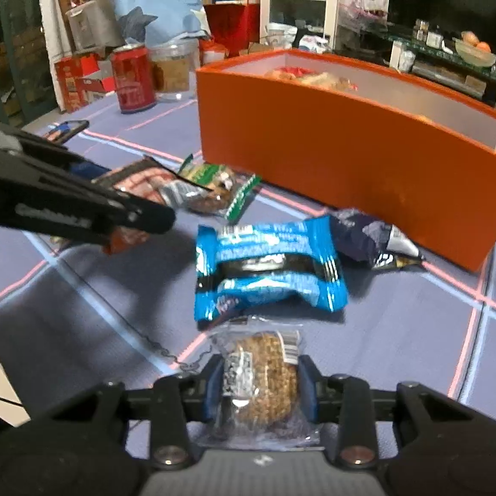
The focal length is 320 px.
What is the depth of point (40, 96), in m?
1.768
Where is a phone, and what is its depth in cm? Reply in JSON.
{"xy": [63, 132], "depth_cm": 38.8}
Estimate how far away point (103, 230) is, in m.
0.129
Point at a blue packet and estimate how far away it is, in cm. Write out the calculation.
Position in the image: (249, 265)
Opposite edges: (196, 273), (338, 262)
Span in pixels = sqrt((338 - 196)**2 + (273 - 262)**2) = 142 px
Physical span ~ 9.1 cm
Distance from the camera = focal length * physical span / span in pixels = 320 * 9.1 / 142 = 20.5 cm
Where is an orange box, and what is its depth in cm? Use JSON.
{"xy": [406, 149], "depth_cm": 19.3}
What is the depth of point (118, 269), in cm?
22.4
